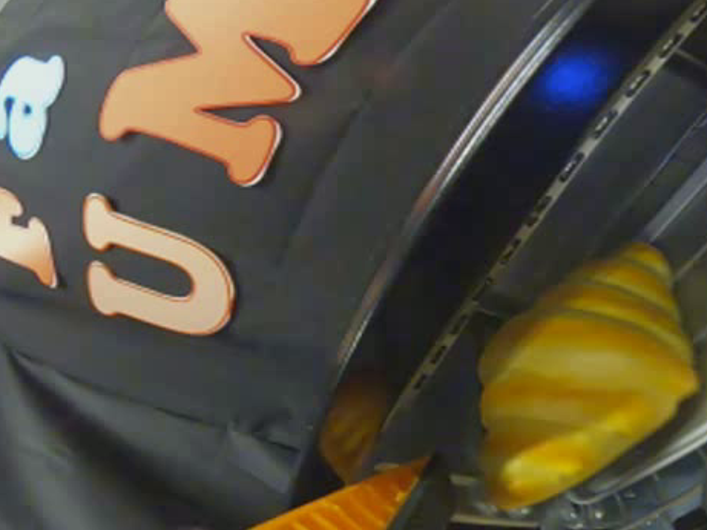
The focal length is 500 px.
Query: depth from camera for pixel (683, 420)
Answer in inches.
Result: 6.1 in
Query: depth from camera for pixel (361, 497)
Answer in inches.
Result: 4.9 in
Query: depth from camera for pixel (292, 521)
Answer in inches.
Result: 4.3 in
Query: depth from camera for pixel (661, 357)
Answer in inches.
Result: 6.5 in
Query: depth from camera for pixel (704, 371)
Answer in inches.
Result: 6.2 in
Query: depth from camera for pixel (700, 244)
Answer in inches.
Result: 7.9 in
